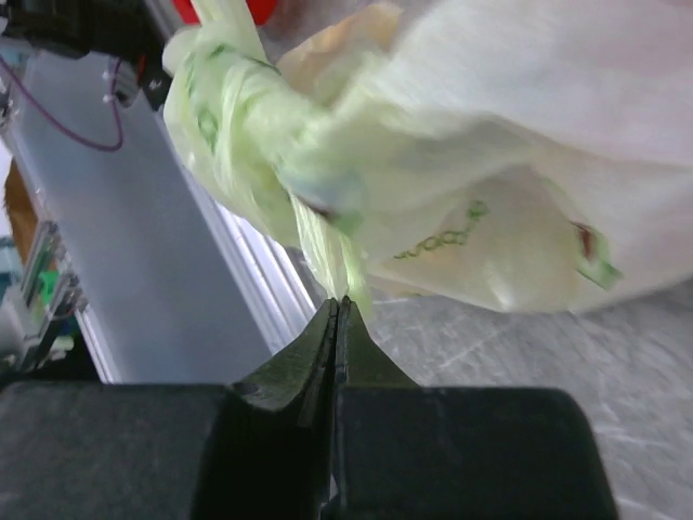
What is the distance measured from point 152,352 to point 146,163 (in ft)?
0.921

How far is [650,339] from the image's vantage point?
25.1cm

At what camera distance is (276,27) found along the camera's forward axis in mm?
397

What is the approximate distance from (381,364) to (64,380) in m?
1.179

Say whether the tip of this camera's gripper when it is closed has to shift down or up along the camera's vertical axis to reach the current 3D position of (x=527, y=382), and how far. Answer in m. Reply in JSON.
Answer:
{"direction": "down", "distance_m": 0.070}

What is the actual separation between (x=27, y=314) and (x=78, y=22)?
0.760 meters

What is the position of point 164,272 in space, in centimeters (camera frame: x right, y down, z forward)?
(-26.3, 2.0, 58.4)

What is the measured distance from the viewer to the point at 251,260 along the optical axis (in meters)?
0.466

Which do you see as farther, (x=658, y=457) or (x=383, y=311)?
(x=383, y=311)

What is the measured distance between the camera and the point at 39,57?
751 millimetres

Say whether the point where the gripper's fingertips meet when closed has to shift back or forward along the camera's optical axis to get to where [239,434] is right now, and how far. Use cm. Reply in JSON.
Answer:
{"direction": "back", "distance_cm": 11.0}

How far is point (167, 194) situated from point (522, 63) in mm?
520

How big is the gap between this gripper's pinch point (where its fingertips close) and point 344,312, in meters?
0.018

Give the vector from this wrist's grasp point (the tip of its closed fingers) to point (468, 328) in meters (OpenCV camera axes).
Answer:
(0.091, 0.035, 0.173)

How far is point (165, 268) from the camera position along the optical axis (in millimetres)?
580

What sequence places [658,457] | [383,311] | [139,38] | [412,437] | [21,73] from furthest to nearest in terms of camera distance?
[21,73] > [139,38] > [383,311] > [658,457] > [412,437]

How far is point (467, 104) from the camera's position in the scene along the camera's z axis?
12.5cm

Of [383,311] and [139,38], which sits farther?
[139,38]

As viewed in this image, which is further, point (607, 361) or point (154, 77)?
point (154, 77)

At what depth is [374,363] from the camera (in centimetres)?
9.1

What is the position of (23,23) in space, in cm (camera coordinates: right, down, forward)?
(-32.6, -23.1, 41.6)

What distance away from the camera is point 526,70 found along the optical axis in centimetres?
12.1

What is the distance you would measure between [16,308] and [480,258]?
3.622ft

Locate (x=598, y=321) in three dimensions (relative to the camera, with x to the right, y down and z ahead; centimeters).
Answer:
(15.4, 4.0, 26.7)

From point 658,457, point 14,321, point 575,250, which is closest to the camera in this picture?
point 575,250

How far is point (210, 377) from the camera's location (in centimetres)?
54.7

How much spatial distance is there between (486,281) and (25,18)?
50.3 centimetres
